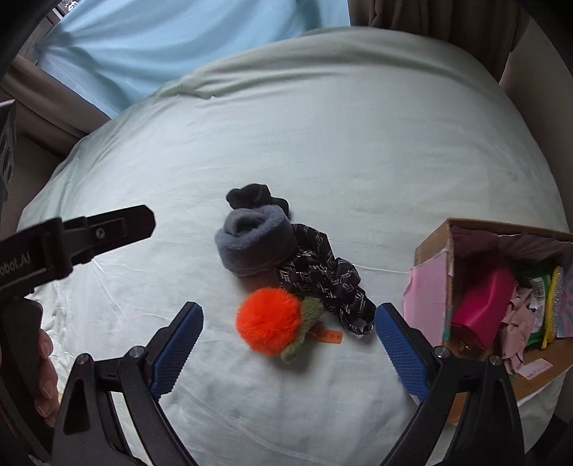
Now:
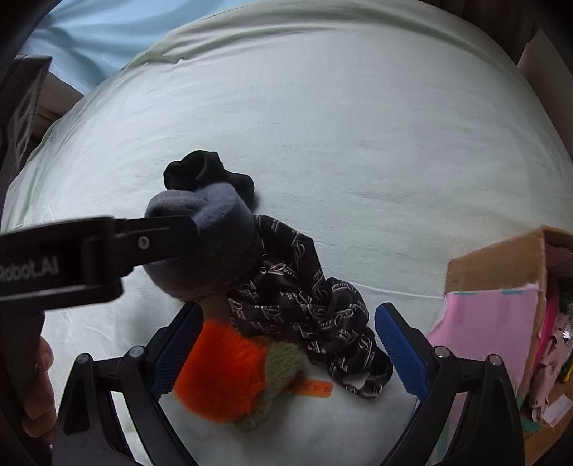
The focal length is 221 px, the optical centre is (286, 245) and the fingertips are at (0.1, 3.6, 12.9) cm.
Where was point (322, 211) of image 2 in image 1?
[332, 221]
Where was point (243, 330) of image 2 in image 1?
[288, 288]
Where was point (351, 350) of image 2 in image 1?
[350, 298]
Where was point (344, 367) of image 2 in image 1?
[348, 311]
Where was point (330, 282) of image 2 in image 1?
[337, 259]
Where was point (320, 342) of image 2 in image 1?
[332, 291]
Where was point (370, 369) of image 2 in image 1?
[364, 315]
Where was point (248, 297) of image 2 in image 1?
[290, 270]
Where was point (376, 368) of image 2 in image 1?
[368, 315]
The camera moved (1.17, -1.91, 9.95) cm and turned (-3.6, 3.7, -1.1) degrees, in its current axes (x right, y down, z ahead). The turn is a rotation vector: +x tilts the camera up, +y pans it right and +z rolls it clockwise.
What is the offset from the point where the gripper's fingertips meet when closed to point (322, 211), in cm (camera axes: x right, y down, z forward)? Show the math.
In image 1: (332, 221)
Lens distortion: small
With the camera's turn undone = (332, 221) rotated by (3.6, -3.7, 1.1) degrees = (318, 208)
Parallax in x = 318 - 322 = -4 px, too small to triangulate
Estimated depth ≈ 16.3 cm
Right of the camera = (x - centre x) * depth / focal length = (322 - 286) * 16.3 / 221 = 2.7 cm
Down from the camera = (y - centre y) * depth / focal length = (211 - 245) * 16.3 / 221 = -2.5 cm
Offset = (right, down, depth) - fingertips = (2.7, -2.5, 16.3) - (0.1, 3.6, 12.9) = (2.6, -6.1, 3.4) cm
Between the fingers? no
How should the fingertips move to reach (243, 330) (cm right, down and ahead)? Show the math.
In image 1: (288, 288)
Lens distortion: too large to triangulate
Estimated depth ≈ 11.7 cm
Right of the camera ≈ -2.4 cm
Down from the camera ≈ 4.8 cm
Offset = (right, down, depth) - fingertips = (-2.4, 4.8, 11.7) - (0.1, 3.6, 12.9) = (-2.5, 1.2, -1.2) cm
Between the fingers? maybe
